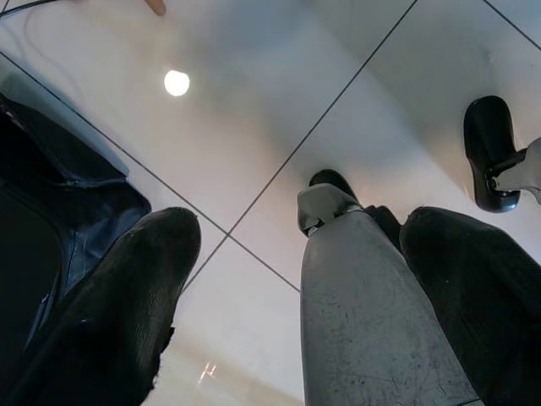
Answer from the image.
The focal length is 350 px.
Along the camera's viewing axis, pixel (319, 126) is 61 cm out.
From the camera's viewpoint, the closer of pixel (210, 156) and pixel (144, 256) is pixel (144, 256).
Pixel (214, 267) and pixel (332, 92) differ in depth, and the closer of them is pixel (332, 92).
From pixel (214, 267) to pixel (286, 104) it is 35 cm.
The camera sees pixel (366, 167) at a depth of 62 cm.
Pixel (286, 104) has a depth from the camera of 60 cm.
